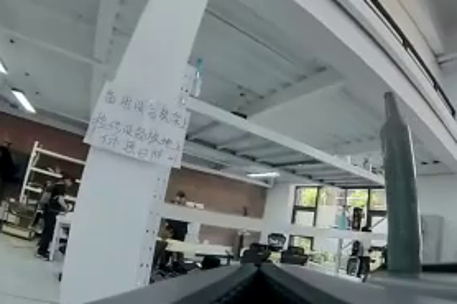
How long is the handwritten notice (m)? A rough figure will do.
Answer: 0.29 meters end to end.
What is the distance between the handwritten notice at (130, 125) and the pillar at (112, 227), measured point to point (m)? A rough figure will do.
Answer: ~0.31 meters
